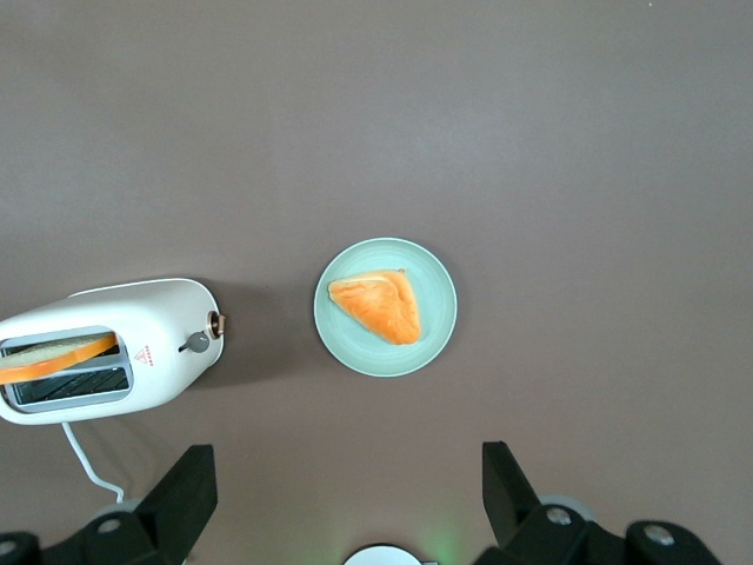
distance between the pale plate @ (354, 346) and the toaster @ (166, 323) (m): 0.26
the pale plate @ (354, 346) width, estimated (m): 0.20
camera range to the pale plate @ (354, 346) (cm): 66
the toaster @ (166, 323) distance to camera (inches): 20
